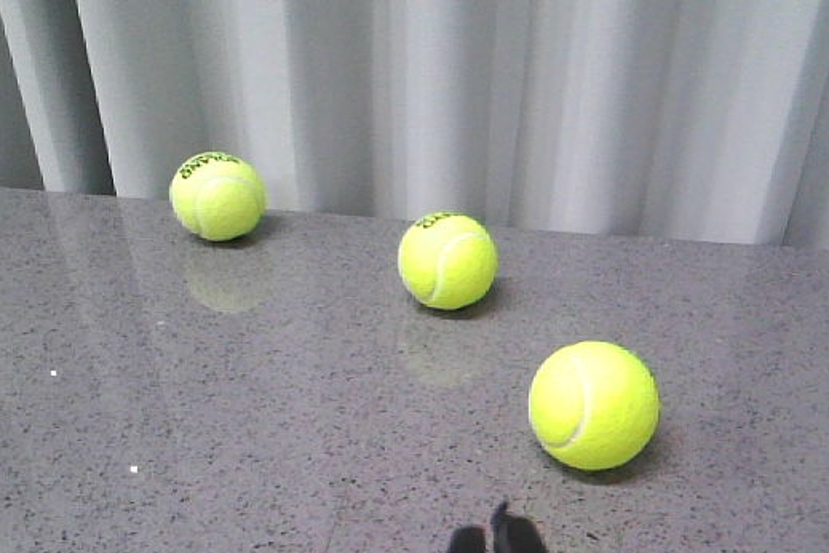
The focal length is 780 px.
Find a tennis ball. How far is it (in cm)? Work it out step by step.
Location: (593, 398)
Opposite edges: (529, 405), (658, 405)
Size in the image = 658 - 529 = 129 px
Actual size ≈ 6.5 cm
Distance = focal length · actual size / size in the image = 780 · 6.5 / 129 = 39.3 cm
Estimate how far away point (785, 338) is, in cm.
54.1
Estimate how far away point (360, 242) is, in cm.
63.8
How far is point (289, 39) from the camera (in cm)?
60.1
